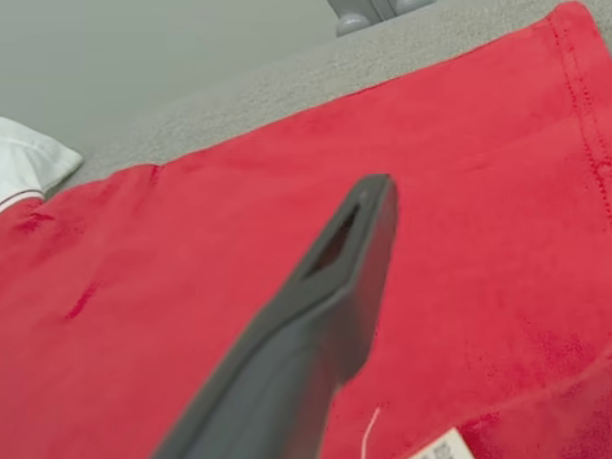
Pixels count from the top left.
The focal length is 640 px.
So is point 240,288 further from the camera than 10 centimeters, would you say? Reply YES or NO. YES
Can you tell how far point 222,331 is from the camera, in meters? About 0.227 meters.
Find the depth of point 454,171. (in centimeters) The camera is 21.5 centimeters from point 454,171.
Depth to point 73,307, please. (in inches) It's roughly 10.9 inches from the lens.
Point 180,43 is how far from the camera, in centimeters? I'd say 70.3 centimeters.
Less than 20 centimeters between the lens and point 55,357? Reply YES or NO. NO
